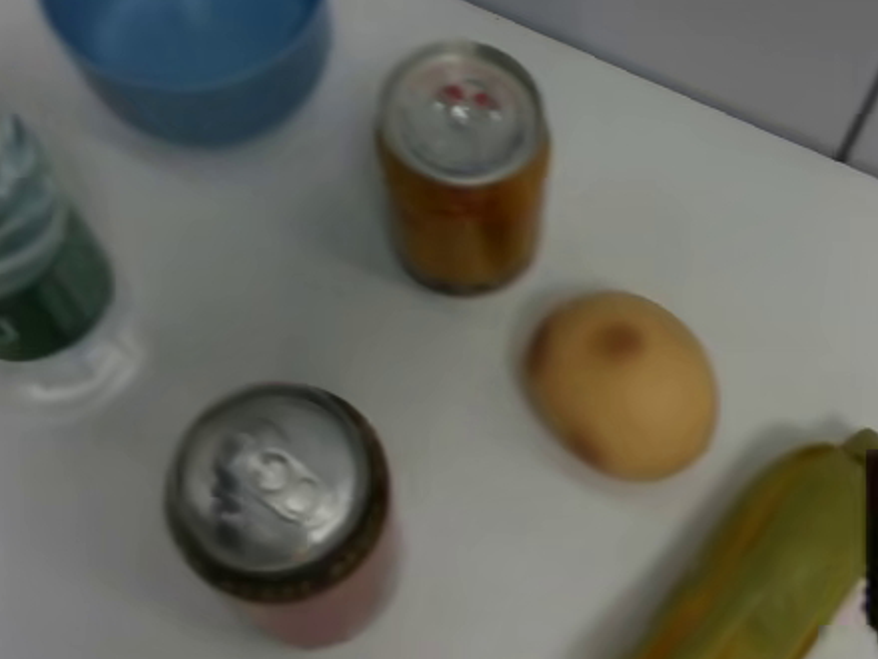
<question>In image pixel coordinates, with x growing rightward, does the potato have a smaller x value than the corn cob?</question>
<answer>yes</answer>
<question>After a quarter turn clockwise, is the corn cob above or below the potato?</question>
<answer>below</answer>
<question>If the picture were flipped upside down, would the potato be below the corn cob?</question>
<answer>yes</answer>
